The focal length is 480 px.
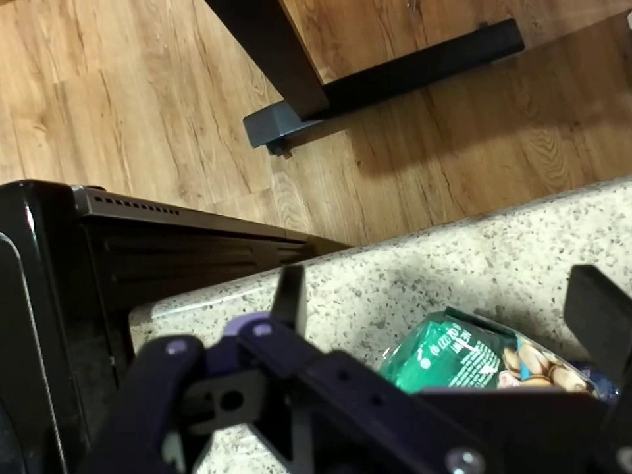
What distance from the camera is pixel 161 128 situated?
50.13 inches

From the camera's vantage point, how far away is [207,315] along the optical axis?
1.169 ft

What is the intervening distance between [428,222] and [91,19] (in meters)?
1.03

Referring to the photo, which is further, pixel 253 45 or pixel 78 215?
pixel 253 45

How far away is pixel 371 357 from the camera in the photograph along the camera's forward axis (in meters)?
0.34

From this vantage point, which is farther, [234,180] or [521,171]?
[234,180]

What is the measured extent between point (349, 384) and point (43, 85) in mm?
1499

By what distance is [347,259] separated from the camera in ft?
1.12

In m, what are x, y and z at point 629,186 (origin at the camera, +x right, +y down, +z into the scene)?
(0.208, -0.033, 0.307)

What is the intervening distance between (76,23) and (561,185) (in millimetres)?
1305

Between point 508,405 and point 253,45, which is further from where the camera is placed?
point 253,45

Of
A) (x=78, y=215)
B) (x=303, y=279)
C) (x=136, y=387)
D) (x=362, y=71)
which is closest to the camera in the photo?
(x=136, y=387)

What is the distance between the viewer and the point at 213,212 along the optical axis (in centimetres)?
125.1

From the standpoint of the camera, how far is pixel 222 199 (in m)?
1.25

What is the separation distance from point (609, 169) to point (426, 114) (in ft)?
1.46

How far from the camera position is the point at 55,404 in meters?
0.29

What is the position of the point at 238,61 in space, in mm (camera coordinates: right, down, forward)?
(-195, -446, 1245)

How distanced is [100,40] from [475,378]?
1.37m

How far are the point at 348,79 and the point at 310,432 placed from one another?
1106 millimetres

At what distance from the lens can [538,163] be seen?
1.12m

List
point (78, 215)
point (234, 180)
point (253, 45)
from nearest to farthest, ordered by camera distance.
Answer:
point (78, 215) < point (253, 45) < point (234, 180)

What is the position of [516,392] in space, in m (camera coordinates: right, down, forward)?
(0.040, 0.031, 0.095)

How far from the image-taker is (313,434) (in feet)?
0.32
